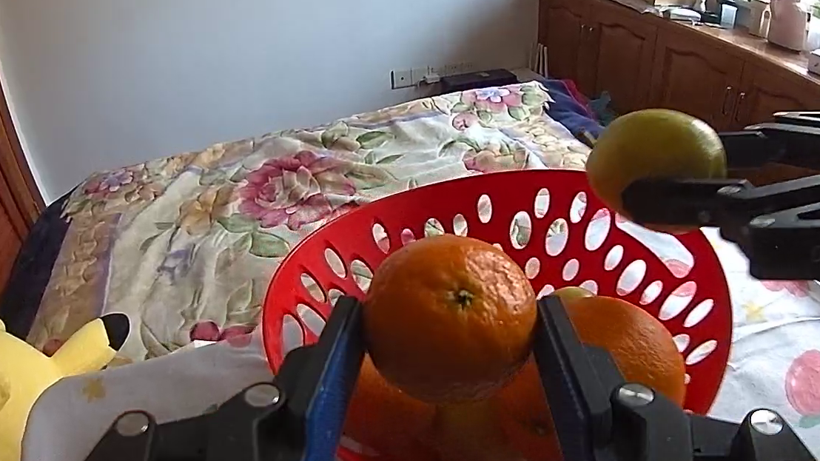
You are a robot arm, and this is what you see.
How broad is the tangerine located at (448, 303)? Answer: The real width of the tangerine located at (448, 303) is roughly 43 millimeters.
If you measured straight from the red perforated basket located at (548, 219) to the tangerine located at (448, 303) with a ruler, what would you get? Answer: Measured point to point, the red perforated basket located at (548, 219) and the tangerine located at (448, 303) are 230 millimeters apart.
